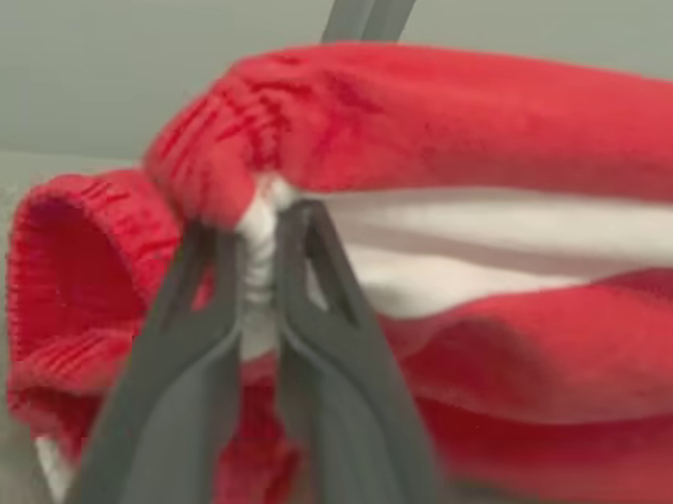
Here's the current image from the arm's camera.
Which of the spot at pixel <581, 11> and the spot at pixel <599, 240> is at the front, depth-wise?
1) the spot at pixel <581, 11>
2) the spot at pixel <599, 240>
2)

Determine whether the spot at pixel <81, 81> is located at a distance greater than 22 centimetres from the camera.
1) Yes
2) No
1)

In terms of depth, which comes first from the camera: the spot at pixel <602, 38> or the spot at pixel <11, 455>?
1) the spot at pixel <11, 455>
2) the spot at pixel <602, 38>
1)

